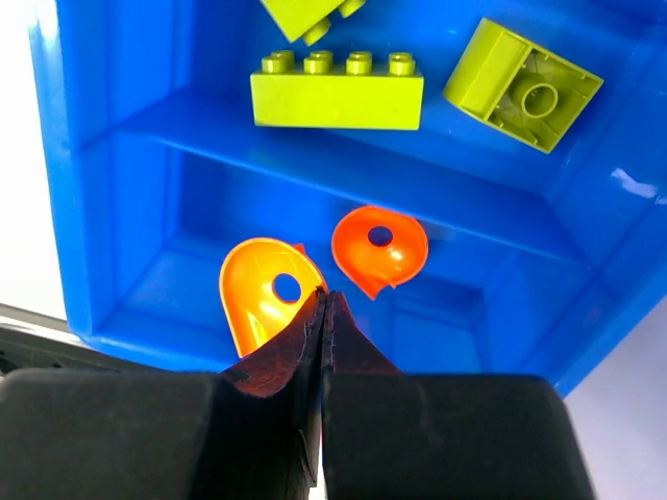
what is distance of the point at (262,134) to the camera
roughly 165 millimeters
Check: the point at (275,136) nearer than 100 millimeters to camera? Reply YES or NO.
NO
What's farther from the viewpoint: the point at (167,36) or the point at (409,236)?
the point at (409,236)
